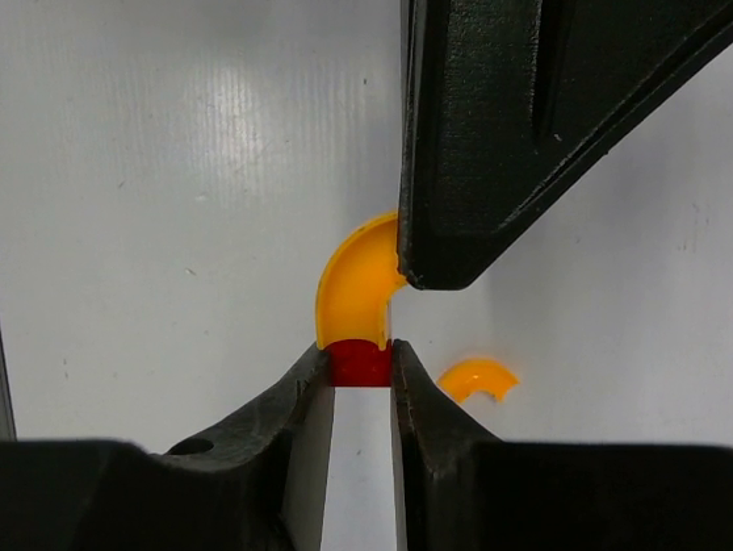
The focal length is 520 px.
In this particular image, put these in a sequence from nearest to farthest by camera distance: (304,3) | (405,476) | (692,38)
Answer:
(405,476), (692,38), (304,3)

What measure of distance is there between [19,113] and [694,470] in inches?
13.10

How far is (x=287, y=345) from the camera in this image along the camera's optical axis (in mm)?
285

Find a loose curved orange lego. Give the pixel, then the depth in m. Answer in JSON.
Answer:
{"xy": [477, 378], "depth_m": 0.280}

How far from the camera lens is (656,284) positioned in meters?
0.276

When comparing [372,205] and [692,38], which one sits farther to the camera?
[372,205]

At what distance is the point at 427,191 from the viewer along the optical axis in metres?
0.099

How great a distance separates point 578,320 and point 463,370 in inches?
2.72

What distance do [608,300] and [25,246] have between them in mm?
319

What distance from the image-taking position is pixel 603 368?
281 mm

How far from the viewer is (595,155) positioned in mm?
98

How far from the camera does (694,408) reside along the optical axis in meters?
0.282

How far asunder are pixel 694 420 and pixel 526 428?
0.314 feet

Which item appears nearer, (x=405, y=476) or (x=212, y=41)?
(x=405, y=476)

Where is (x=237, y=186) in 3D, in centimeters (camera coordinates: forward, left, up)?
(27.7, 6.9, 4.7)

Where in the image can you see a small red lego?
(360, 364)

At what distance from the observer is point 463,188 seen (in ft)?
0.323

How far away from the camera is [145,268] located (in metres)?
0.283

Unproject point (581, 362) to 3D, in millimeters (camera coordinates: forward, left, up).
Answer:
(281, -119, -48)
